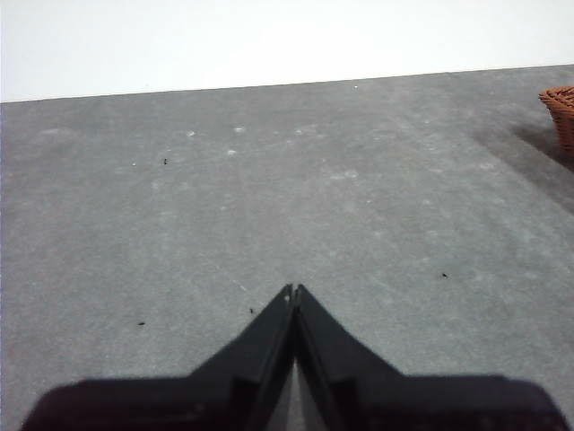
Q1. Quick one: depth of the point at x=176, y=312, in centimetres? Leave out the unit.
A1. 28

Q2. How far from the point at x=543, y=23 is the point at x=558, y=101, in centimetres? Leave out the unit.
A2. 41

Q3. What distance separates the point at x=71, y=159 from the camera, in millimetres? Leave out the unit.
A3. 483

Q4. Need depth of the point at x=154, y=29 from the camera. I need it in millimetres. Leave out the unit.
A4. 639

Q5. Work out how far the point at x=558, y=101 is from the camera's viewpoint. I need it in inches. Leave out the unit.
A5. 18

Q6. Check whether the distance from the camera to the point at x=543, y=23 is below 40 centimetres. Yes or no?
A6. no

